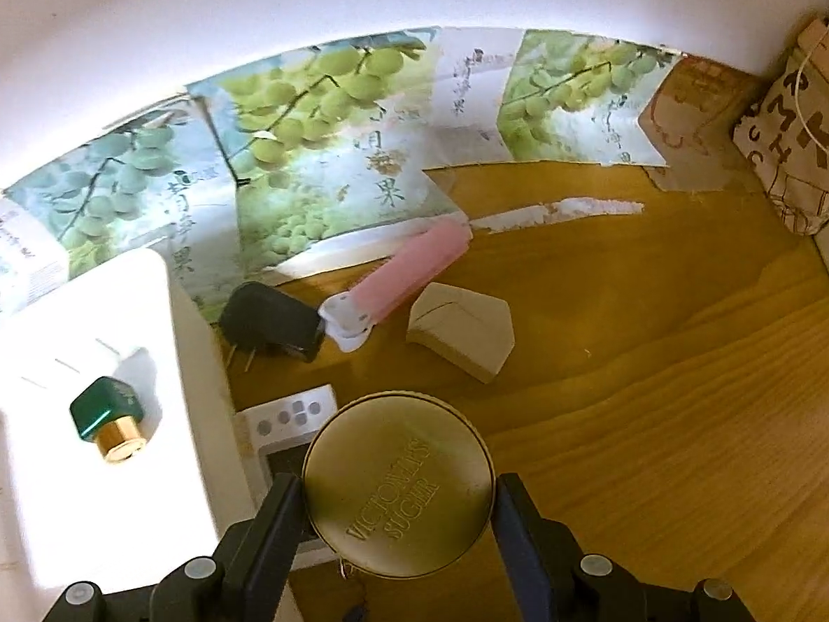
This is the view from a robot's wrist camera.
1. Does the white bin at <43, 501> appear somewhere other than right of the photo's centre?
Yes
2. Sweeping sideways from the photo's centre, which direction gets you to the white bin at <43, 501> before you hit the edge, right or left?
Left
